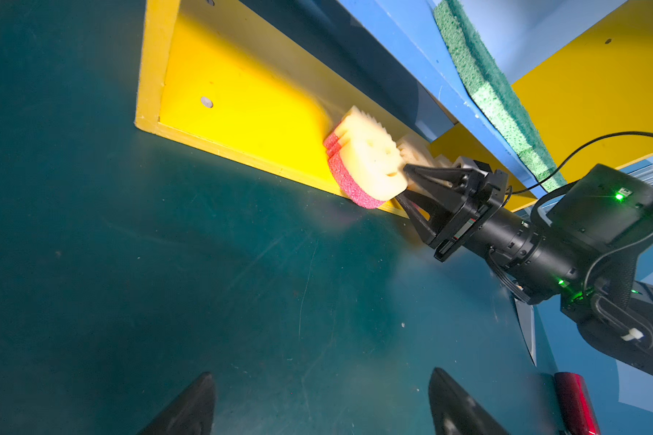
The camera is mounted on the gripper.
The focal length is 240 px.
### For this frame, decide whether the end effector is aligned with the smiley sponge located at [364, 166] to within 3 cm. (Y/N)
N

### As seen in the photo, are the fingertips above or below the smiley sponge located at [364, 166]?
The fingertips appear below the smiley sponge located at [364, 166] in the photo.

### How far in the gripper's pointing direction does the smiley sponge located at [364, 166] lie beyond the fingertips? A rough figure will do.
Roughly 7 in ahead of the tips.

